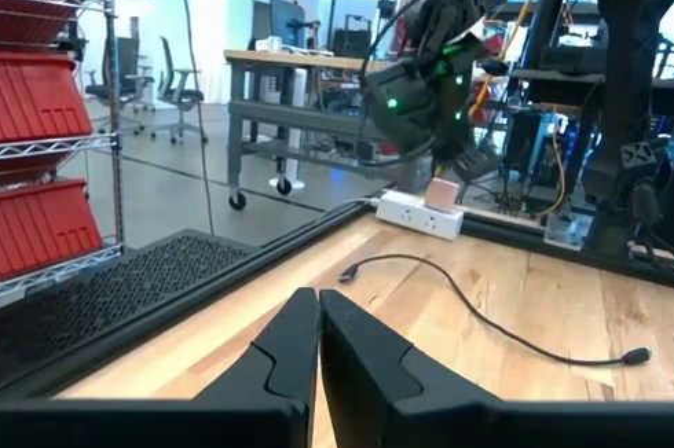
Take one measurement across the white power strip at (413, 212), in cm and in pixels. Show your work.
Real span ≈ 13.6 cm
Edge pixels: (378, 202), (460, 227)
Span in the image = √((460 − 378)² + (227 − 202)²) = 86 px
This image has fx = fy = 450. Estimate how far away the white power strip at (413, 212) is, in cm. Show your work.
Distance = focal length × real span ÷ span in the image = 450 × 13.6 ÷ 86 = 71.2 cm
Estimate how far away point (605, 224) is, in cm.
63.4
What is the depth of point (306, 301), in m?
0.096
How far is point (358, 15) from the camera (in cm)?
453.4
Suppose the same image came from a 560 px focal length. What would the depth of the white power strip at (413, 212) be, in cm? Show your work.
Distance = focal length × real span ÷ span in the image = 560 × 13.6 ÷ 86 = 88.6 cm
